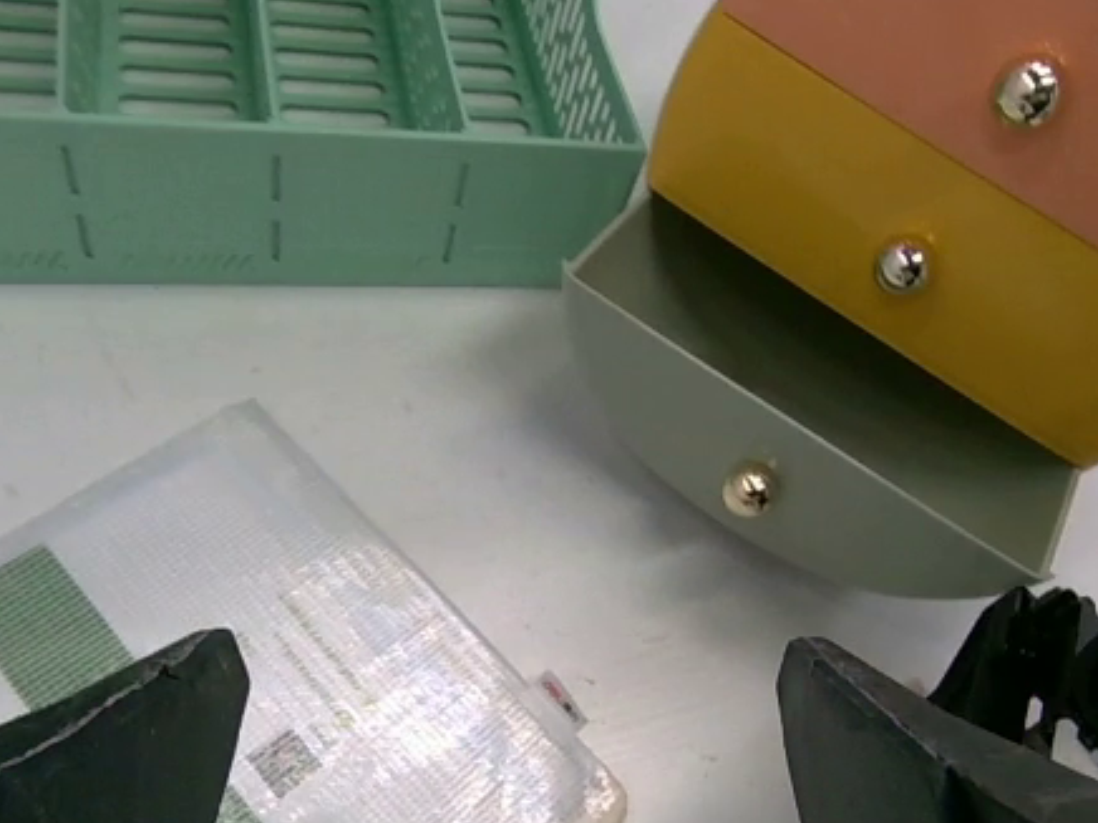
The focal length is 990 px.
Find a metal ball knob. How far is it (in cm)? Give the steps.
Position in the image: (1028, 94)
Edge pixels: (1027, 64), (1027, 127)
Size in pixels = 127 - 64 = 63 px
Actual size: about 1.9 cm
Distance = focal length * actual size / size in pixels = 990 * 1.9 / 63 = 29.9 cm
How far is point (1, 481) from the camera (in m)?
0.39
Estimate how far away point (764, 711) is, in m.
0.42
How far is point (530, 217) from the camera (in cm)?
46.1
